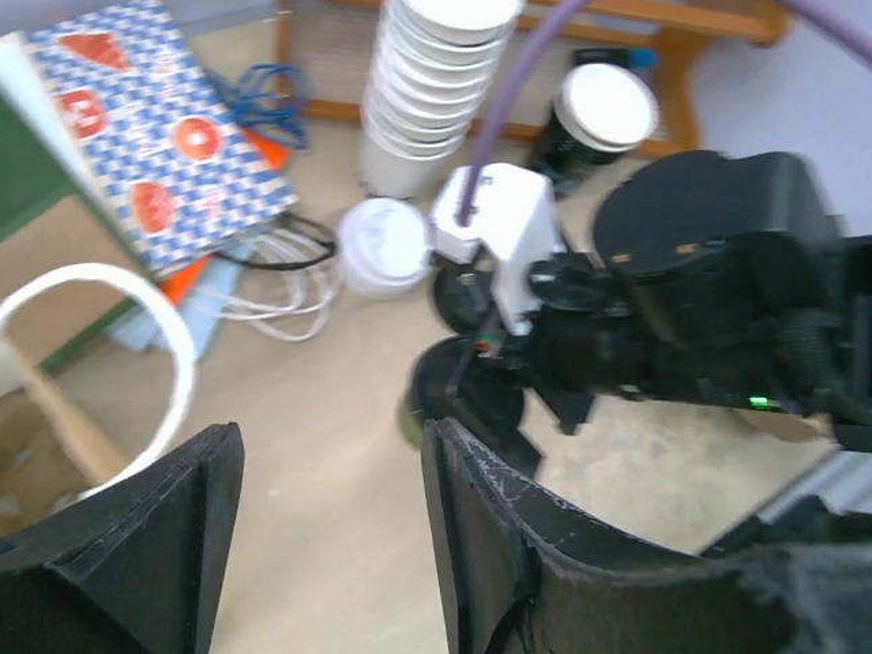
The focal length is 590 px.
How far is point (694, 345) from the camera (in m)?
0.225
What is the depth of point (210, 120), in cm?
54.2
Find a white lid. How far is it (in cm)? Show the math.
Position in the image: (608, 98)
Edge pixels: (570, 73), (650, 135)
Size in pixels = sqrt((650 - 570)**2 + (135 - 73)**2) = 101 px
Physical size ~ 9.2 cm
Depth = focal length * physical size / size in pixels = 590 * 9.2 / 101 = 53.7 cm
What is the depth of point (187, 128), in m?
0.537
